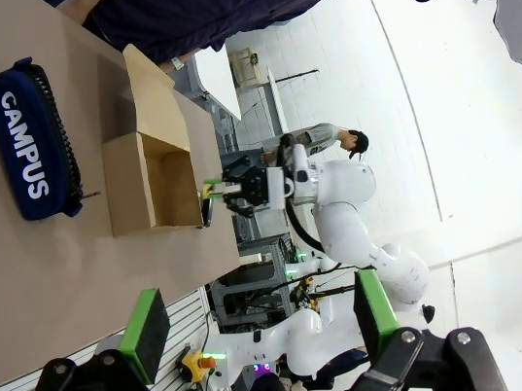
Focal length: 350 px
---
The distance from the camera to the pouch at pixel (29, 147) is 37.9 centimeters.
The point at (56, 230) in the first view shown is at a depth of 47.0 centimeters.
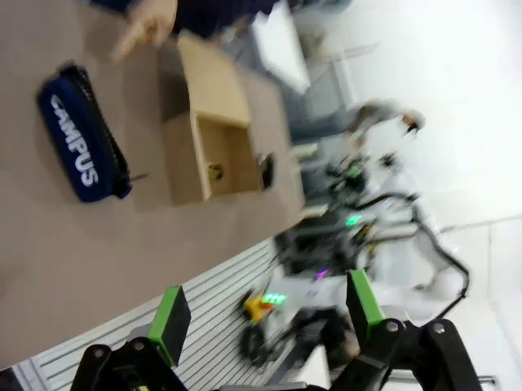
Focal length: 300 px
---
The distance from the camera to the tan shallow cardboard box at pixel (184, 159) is 57.3 centimeters.
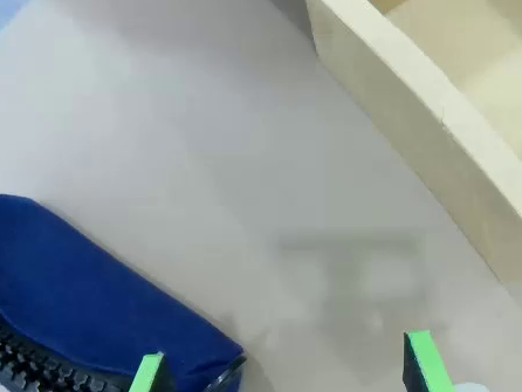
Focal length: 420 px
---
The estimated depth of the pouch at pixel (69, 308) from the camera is 20.9 centimeters.
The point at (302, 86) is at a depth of 26.8 centimeters.
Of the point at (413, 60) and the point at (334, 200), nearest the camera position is the point at (413, 60).
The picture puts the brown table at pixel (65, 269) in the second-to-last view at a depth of 36.5 centimeters.
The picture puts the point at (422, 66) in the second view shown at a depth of 338.1 centimeters.
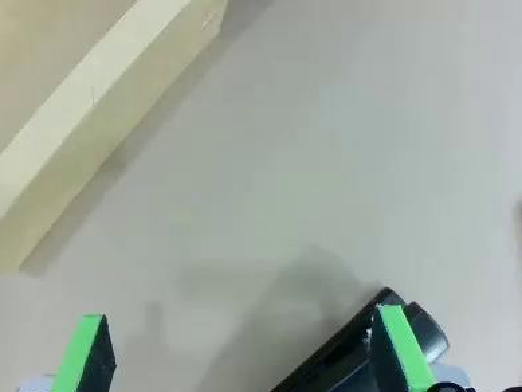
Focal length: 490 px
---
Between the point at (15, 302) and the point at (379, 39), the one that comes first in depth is the point at (15, 302).
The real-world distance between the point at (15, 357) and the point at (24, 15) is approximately 19.9 centimeters.
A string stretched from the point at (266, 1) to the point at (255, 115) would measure 7.6 centimeters.
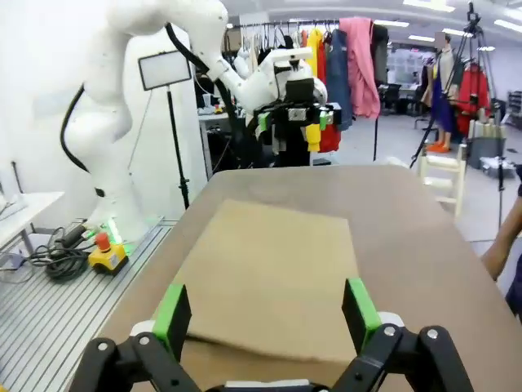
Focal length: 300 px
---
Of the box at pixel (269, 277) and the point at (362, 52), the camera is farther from the point at (362, 52).
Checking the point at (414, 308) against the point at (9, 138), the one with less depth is the point at (414, 308).
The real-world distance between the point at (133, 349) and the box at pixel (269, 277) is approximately 22.4 centimeters.
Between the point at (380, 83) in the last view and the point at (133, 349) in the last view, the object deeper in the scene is the point at (380, 83) in the last view.
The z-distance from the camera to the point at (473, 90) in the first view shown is 372.7 centimeters.
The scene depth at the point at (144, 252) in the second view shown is 51.1 centimeters.
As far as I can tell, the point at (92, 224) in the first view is 55.7 centimeters from the camera.
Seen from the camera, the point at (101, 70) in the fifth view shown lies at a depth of 63.1 centimeters.
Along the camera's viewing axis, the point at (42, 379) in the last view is 37.5 centimeters out.
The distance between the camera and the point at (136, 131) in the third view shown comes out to 28.6 centimeters.
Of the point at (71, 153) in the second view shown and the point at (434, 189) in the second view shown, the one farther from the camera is the point at (434, 189) in the second view shown.
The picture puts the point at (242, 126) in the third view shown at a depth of 27.1 centimeters.
